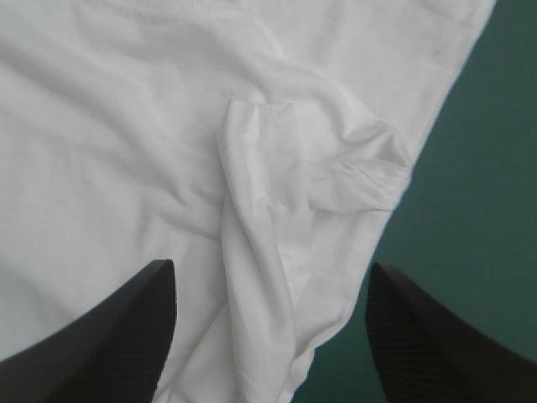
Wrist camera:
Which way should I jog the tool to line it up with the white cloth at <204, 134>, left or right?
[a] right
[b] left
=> b
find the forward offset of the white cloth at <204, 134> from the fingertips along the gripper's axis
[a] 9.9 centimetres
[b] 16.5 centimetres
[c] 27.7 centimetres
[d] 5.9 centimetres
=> b
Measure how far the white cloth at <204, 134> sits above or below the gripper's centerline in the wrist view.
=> Up by 0.5 centimetres.
